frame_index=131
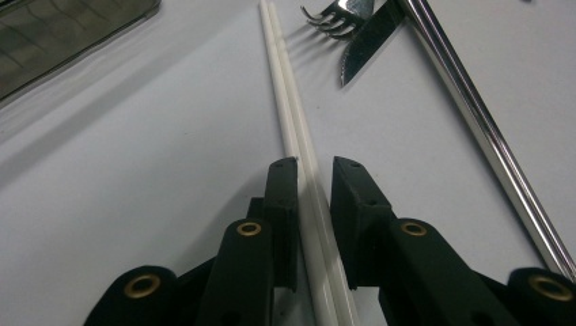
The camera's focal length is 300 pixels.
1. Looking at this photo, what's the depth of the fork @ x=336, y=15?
16.1 centimeters
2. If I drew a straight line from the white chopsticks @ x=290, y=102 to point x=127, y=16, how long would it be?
8.8 centimeters
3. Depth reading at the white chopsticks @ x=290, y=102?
13.5 centimeters
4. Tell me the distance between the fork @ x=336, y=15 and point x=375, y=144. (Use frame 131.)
8.0 centimeters
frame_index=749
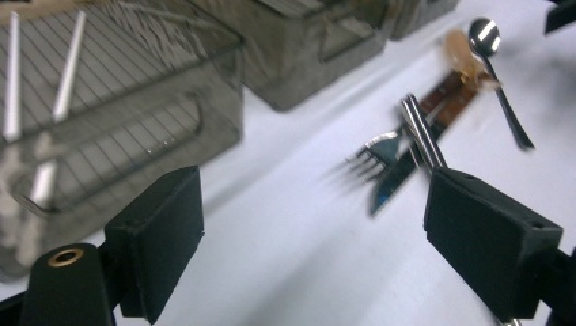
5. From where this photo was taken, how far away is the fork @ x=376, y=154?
21.6 centimeters
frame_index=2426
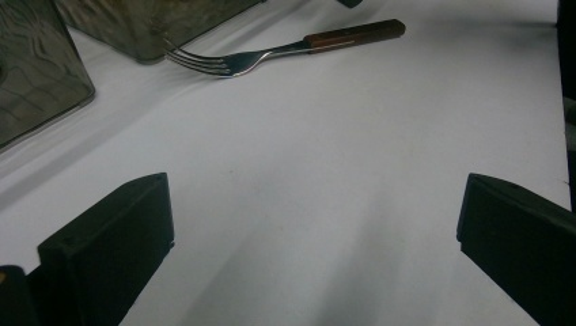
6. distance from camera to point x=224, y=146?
16.4 centimeters
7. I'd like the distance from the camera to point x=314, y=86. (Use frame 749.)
24.1 centimeters
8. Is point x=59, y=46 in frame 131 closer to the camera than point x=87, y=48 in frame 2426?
yes
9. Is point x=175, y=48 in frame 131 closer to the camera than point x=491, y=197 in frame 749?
no
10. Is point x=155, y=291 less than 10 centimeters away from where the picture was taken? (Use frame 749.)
yes
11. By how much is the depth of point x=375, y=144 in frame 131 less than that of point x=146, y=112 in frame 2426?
4.3 centimeters
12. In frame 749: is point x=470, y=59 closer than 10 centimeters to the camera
no
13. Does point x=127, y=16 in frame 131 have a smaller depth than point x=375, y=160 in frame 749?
yes
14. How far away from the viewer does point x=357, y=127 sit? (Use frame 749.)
23.5 centimeters
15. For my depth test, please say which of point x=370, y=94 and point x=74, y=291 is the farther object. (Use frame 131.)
point x=370, y=94
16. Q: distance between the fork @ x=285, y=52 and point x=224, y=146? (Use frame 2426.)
10.0 centimeters
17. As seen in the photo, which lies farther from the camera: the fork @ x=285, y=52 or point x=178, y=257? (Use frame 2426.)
the fork @ x=285, y=52
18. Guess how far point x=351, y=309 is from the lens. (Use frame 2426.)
11.9 centimeters
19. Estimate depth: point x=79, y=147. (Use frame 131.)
11.6 centimeters
